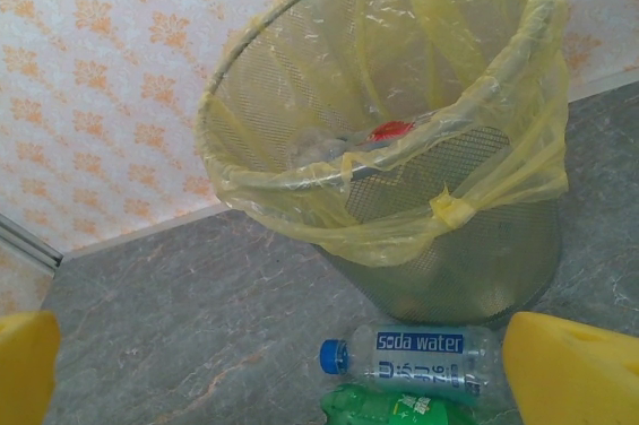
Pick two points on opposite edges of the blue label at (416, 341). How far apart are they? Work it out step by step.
Actual span ≈ 7.4 cm
Edges: (377, 341), (462, 343)
Span in pixels = √((462 - 377)² + (343 - 341)²) = 85 px
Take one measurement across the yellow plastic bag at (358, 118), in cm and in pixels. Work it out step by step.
Actual span ≈ 22.0 cm
Edges: (214, 182), (562, 29)
Span in pixels = √((562 - 214)² + (182 - 29)²) = 380 px
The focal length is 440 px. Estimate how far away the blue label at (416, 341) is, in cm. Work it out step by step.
Distance = focal length × actual span / span in pixels = 440 × 7.4 / 85 = 38.3 cm
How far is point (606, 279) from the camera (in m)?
0.389
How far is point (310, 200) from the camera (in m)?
0.255
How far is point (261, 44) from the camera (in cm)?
41.9
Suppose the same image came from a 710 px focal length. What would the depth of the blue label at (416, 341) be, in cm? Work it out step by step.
Distance = focal length × actual span / span in pixels = 710 × 7.4 / 85 = 61.8 cm
